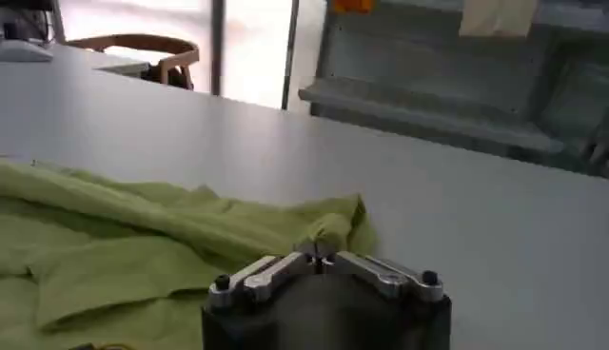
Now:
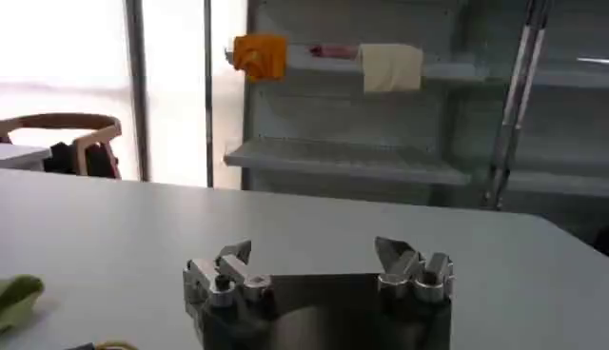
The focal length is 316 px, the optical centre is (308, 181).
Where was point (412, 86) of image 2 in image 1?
[518, 31]
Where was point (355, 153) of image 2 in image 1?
[432, 104]
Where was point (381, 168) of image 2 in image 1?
[460, 122]
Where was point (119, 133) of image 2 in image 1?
[197, 58]
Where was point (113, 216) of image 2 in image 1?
[211, 124]
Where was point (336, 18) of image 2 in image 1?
out of view
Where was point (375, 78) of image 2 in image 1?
[475, 19]
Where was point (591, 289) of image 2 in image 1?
out of view
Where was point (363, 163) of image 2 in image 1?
[441, 114]
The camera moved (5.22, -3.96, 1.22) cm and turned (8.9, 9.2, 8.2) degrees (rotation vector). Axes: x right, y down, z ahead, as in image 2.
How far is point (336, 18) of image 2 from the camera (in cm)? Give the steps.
Match in image 1: out of view, so can't triangulate
Depth by eye ≈ 139.4 cm
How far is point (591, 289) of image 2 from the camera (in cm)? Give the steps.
Match in image 1: out of view, so can't triangulate
Depth by eye ≈ 37.8 cm
